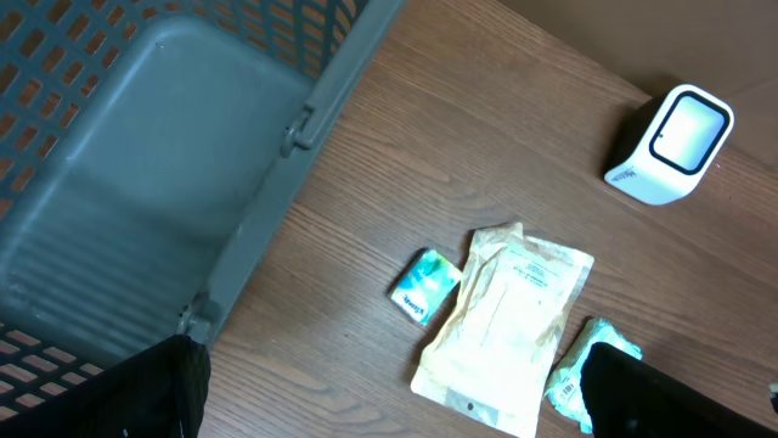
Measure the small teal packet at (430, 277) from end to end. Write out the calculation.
Physical size ≈ 7.3 cm
Edges: (405, 311), (445, 259)
Size in pixels = √((445 − 405)² + (311 − 259)²) = 66 px
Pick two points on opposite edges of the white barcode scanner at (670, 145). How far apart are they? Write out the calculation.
Physical size ≈ 10.5 cm
Edges: (630, 120), (707, 168)
Size in pixels = √((707 − 630)² + (168 − 120)²) = 91 px
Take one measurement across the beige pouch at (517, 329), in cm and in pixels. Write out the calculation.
Physical size ≈ 12.5 cm
Edges: (456, 304), (556, 345)
Size in pixels = √((556 − 456)² + (345 − 304)²) = 108 px
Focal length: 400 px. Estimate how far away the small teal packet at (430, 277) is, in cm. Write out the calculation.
Depth = focal length × physical size ÷ size in pixels = 400 × 7.3 ÷ 66 = 44.2 cm
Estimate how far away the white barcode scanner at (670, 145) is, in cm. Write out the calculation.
Depth = focal length × physical size ÷ size in pixels = 400 × 10.5 ÷ 91 = 46.2 cm
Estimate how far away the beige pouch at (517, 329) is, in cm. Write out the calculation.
Depth = focal length × physical size ÷ size in pixels = 400 × 12.5 ÷ 108 = 46.3 cm
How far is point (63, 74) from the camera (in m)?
0.356
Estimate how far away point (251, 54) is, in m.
0.438
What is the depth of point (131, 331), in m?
0.394
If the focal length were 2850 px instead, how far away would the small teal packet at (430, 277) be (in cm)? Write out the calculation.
Depth = focal length × physical size ÷ size in pixels = 2850 × 7.3 ÷ 66 = 315.2 cm
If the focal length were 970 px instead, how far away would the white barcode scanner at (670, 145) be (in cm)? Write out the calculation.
Depth = focal length × physical size ÷ size in pixels = 970 × 10.5 ÷ 91 = 111.9 cm
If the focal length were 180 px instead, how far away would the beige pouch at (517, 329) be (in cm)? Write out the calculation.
Depth = focal length × physical size ÷ size in pixels = 180 × 12.5 ÷ 108 = 20.8 cm
